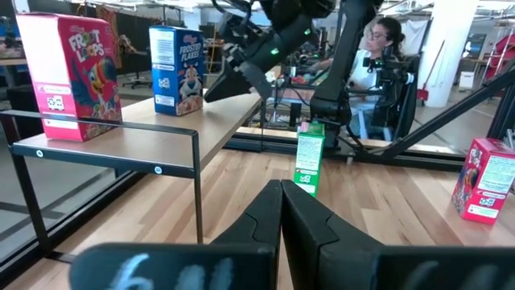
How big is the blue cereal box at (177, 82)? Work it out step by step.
Real size ~ 12.2 cm
Opposite edges: (176, 27), (179, 115)
Size in pixels = sqrt((179 - 176)**2 + (115 - 27)**2) = 88 px
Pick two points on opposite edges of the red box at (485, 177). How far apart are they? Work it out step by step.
Real size ~ 13.3 cm
Opposite edges: (470, 219), (500, 141)
Size in pixels = sqrt((500 - 470)**2 + (219 - 141)**2) = 84 px
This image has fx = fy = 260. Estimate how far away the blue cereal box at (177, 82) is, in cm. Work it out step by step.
Depth = focal length * real size / size in pixels = 260 * 12.2 / 88 = 36.0 cm
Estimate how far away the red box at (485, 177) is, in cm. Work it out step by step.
Depth = focal length * real size / size in pixels = 260 * 13.3 / 84 = 41.2 cm
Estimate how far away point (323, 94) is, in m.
0.595
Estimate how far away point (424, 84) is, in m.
4.676
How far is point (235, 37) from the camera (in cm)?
39.0
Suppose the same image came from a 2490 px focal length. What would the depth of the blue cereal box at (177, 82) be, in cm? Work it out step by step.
Depth = focal length * real size / size in pixels = 2490 * 12.2 / 88 = 345.2 cm
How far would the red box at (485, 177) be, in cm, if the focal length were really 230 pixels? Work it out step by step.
Depth = focal length * real size / size in pixels = 230 * 13.3 / 84 = 36.4 cm
